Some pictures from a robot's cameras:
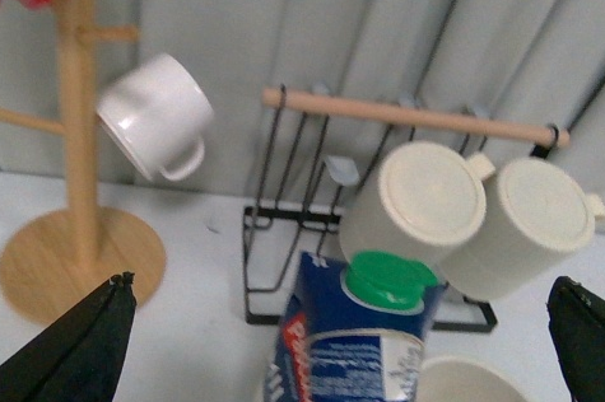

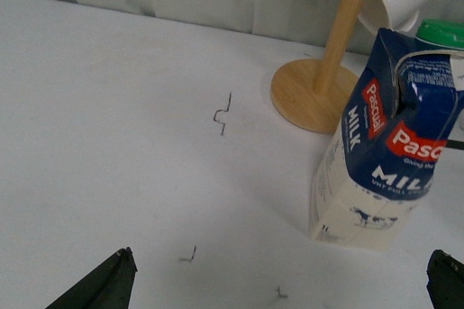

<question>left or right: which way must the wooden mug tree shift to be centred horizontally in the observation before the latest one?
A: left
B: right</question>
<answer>B</answer>
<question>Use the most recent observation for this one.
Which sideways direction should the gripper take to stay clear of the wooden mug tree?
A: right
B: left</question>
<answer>B</answer>
